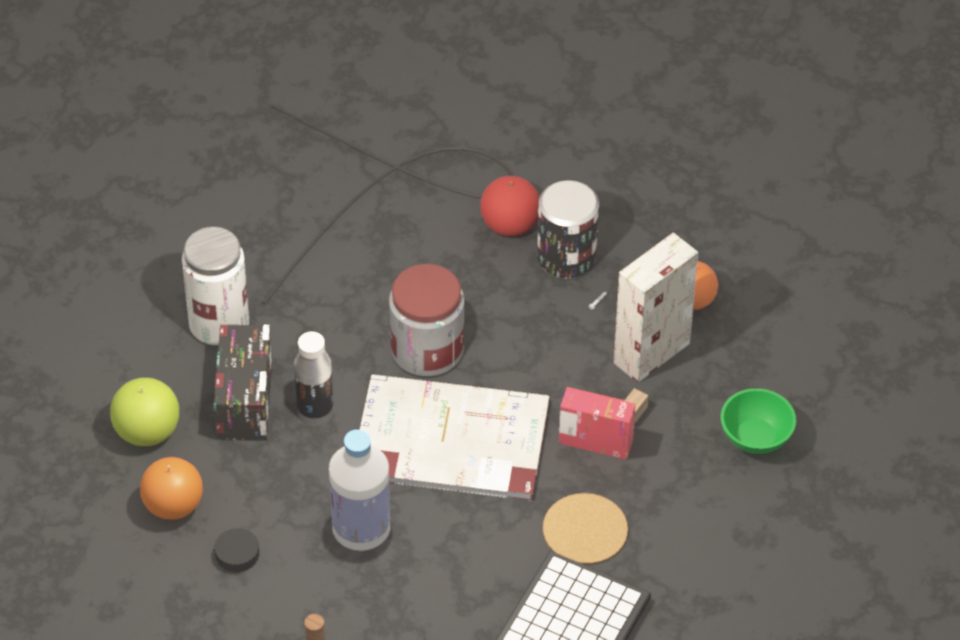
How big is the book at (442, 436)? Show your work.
Real span ≈ 21.6 cm
Edge pixels: (361, 426), (540, 448)
Span in pixels = √((540 − 361)² + (448 − 426)²) = 180 px
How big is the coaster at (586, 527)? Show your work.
Real span ≈ 9.7 cm
Edge pixels: (548, 512), (623, 543)
Span in pixels = √((623 − 548)² + (543 − 512)²) = 81 px
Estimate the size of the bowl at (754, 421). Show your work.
Real span ≈ 8.7 cm
Edge pixels: (722, 421), (795, 421)
Span in pixels = 795 − 722 = 73 px
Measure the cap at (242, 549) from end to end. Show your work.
Real span ≈ 5.1 cm
Edge pixels: (215, 553), (258, 547)
Span in pixels = √((258 − 215)² + (553 − 547)²) = 43 px
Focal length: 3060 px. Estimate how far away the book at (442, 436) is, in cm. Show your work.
Depth = focal length × real span ÷ span in pixels = 3060 × 21.6 ÷ 180 = 367.2 cm
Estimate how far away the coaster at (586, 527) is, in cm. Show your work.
Depth = focal length × real span ÷ span in pixels = 3060 × 9.7 ÷ 81 = 366.4 cm
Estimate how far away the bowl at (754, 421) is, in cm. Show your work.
Depth = focal length × real span ÷ span in pixels = 3060 × 8.7 ÷ 73 = 364.7 cm
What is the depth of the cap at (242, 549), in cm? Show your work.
Depth = focal length × real span ÷ span in pixels = 3060 × 5.1 ÷ 43 = 362.9 cm
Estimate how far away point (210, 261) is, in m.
3.652
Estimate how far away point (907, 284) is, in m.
3.827
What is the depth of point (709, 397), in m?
3.714
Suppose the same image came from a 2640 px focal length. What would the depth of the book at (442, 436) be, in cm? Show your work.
Depth = focal length × real span ÷ span in pixels = 2640 × 21.6 ÷ 180 = 316.8 cm
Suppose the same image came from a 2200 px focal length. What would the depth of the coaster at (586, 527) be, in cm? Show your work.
Depth = focal length × real span ÷ span in pixels = 2200 × 9.7 ÷ 81 = 263.5 cm
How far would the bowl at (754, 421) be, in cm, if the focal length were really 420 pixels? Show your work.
Depth = focal length × real span ÷ span in pixels = 420 × 8.7 ÷ 73 = 50.1 cm
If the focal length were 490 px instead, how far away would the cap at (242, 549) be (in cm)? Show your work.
Depth = focal length × real span ÷ span in pixels = 490 × 5.1 ÷ 43 = 58.1 cm
